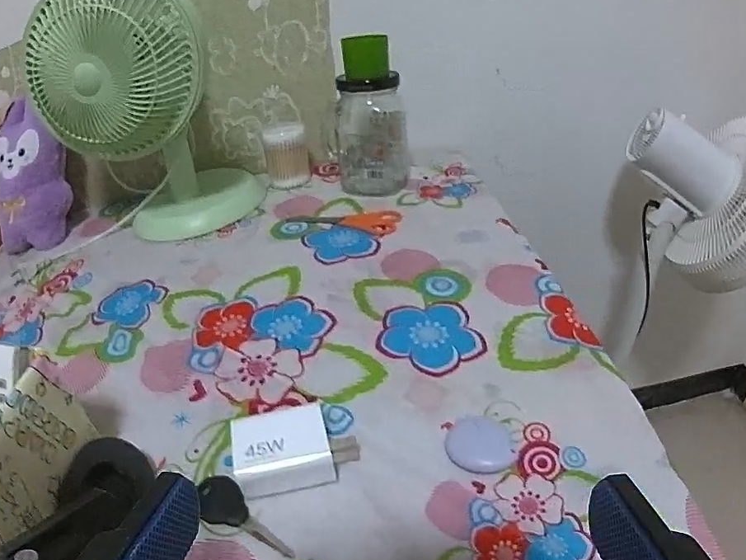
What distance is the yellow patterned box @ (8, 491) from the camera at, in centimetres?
19.5 centimetres
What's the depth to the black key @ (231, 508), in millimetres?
265 millimetres
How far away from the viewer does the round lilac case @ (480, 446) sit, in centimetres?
29.0 centimetres
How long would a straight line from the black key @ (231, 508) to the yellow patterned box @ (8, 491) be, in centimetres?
12.7 centimetres
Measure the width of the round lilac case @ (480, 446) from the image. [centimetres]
4.1 centimetres
